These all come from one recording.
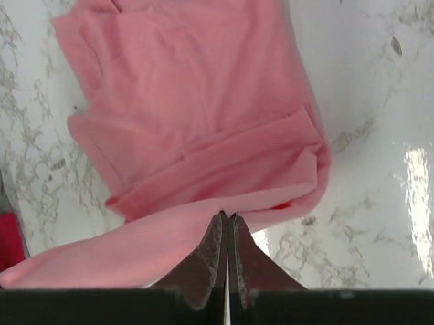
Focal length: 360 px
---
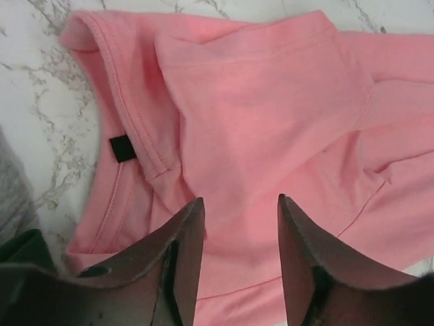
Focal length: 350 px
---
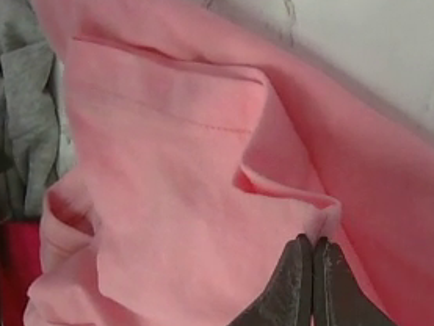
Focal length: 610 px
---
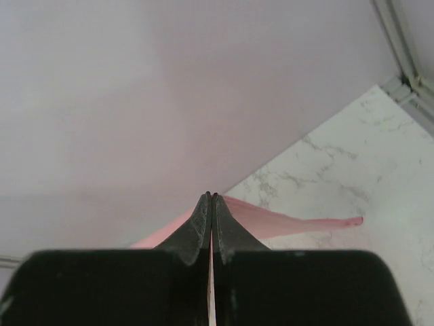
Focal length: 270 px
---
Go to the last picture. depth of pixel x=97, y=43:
0.429 m
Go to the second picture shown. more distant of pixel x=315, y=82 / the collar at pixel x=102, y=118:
pixel x=315, y=82
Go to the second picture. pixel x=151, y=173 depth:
0.210 m
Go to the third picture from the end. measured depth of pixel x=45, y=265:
0.144 m
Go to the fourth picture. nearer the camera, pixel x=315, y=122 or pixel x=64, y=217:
pixel x=315, y=122
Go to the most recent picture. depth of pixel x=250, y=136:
0.650 m
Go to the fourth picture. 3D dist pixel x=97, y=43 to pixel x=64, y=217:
0.540 m
